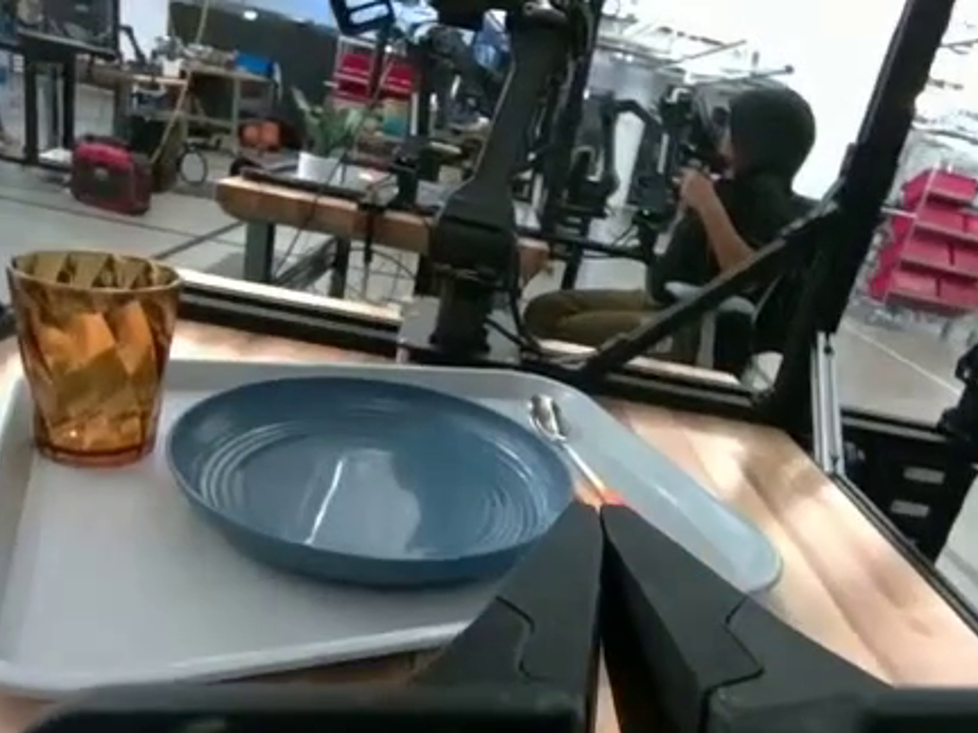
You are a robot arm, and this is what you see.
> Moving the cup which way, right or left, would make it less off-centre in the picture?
right
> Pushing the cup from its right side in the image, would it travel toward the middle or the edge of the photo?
the edge
